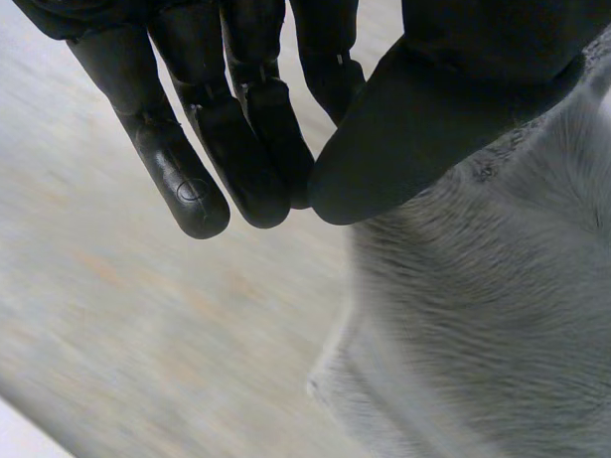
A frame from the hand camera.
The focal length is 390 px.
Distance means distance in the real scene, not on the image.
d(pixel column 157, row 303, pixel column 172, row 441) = 19.4 centimetres.
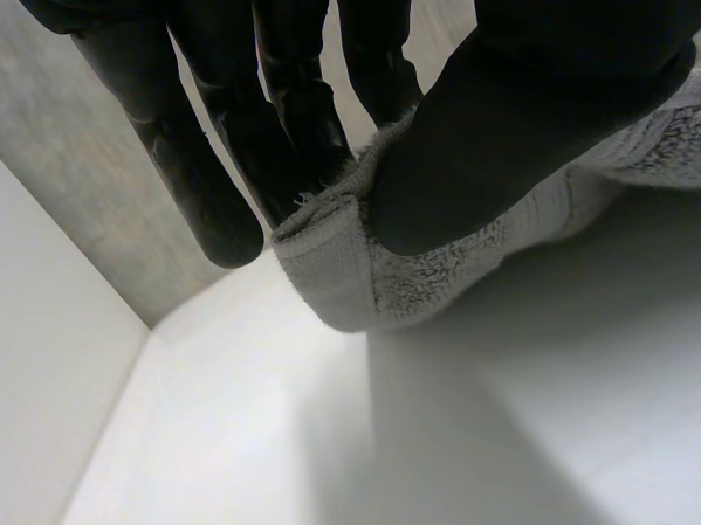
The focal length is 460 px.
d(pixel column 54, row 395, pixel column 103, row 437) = 5.8 centimetres.
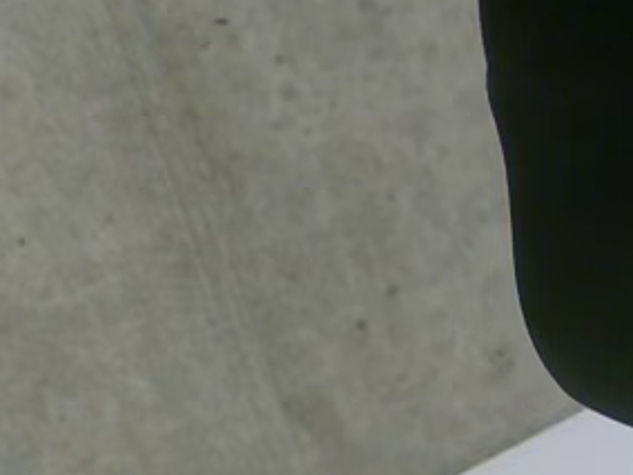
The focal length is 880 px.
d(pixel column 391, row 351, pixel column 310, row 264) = 10.3 centimetres.
